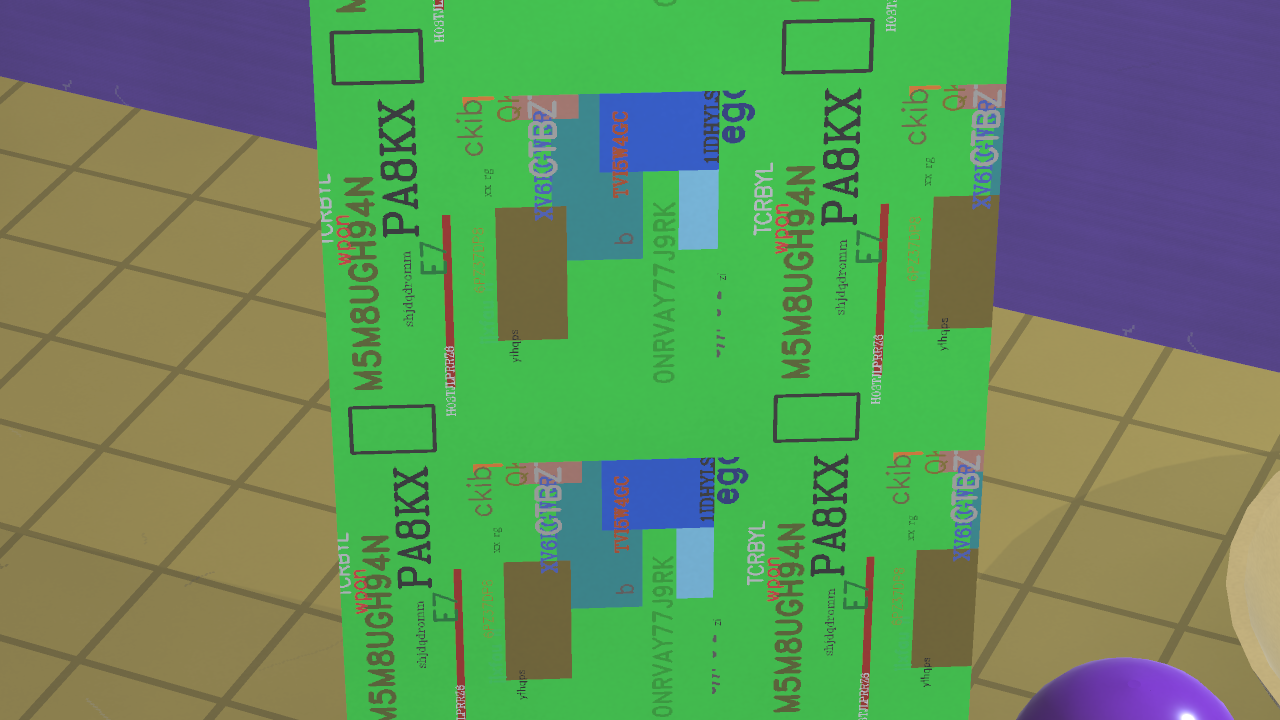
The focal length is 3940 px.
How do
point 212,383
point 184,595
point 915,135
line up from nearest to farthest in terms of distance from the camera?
point 915,135, point 184,595, point 212,383

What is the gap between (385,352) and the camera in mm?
543

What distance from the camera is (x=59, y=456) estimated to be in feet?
2.404

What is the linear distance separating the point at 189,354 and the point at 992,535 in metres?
0.162

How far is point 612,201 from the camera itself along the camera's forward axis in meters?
0.531

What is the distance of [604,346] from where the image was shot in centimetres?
54.4

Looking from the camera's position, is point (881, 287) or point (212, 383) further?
point (212, 383)

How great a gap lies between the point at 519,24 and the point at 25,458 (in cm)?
24.6

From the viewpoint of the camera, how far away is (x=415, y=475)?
555 mm

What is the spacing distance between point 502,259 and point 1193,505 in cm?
22.4

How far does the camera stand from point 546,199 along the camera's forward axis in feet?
1.741

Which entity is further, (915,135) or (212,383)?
(212,383)

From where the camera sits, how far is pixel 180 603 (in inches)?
27.37

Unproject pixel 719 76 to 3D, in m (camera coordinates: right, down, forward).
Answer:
(0.011, -0.038, 0.521)

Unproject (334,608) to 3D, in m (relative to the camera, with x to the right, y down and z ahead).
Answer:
(-0.054, 0.044, 0.694)

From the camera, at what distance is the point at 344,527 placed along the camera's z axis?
1.834 ft

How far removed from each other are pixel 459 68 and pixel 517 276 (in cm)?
3.3

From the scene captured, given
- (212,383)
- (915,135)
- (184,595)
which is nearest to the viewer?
(915,135)

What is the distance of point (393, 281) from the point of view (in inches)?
21.13

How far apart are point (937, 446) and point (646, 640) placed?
2.08 inches

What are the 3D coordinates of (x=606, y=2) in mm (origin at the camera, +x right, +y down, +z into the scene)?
(-4, -47, 514)

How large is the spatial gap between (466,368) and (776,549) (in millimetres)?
55
